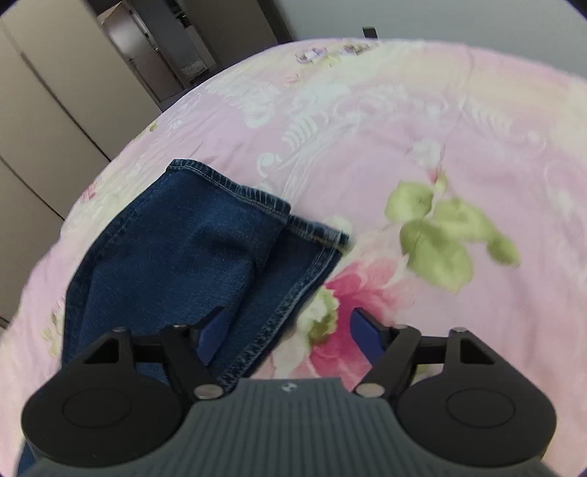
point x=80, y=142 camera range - 1030 mm
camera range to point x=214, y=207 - 230 mm
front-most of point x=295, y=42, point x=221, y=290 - point x=221, y=290
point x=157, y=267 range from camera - 209 mm
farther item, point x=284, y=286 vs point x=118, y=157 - point x=118, y=157
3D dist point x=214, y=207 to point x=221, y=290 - 78 mm
